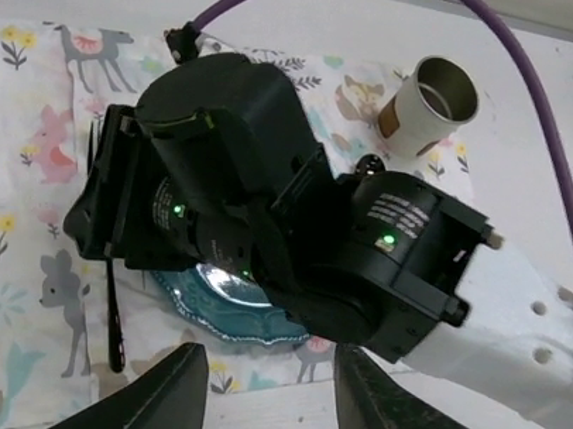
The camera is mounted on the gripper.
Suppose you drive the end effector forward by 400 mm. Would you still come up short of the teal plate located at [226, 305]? no
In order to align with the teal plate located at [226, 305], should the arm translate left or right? Left, judging by the image.
